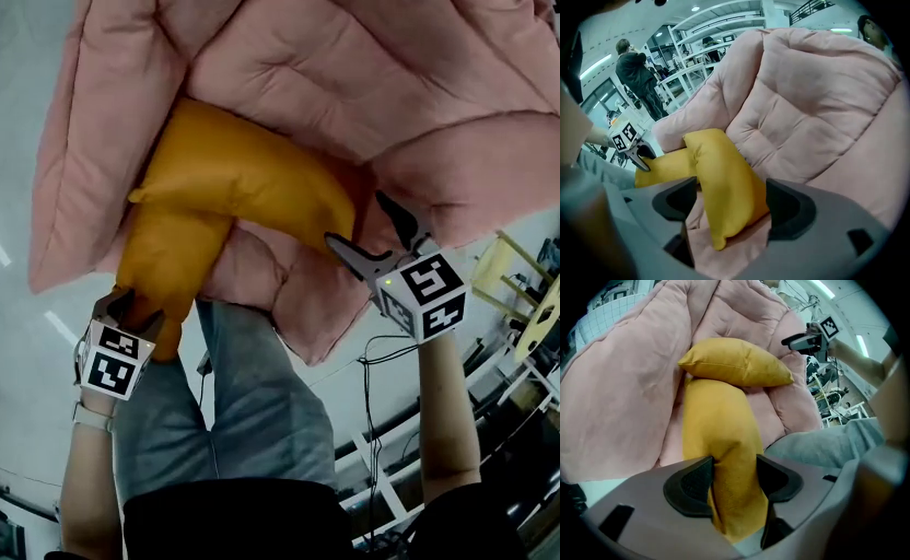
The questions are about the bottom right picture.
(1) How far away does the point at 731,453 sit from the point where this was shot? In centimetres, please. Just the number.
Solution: 9
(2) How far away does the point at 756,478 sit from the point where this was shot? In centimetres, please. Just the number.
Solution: 8
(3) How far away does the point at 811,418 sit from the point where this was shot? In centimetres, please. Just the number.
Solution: 22
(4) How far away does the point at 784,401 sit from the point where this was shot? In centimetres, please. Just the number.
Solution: 30
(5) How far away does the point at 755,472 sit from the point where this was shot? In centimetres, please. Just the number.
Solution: 8
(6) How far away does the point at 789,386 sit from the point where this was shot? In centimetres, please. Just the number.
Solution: 29
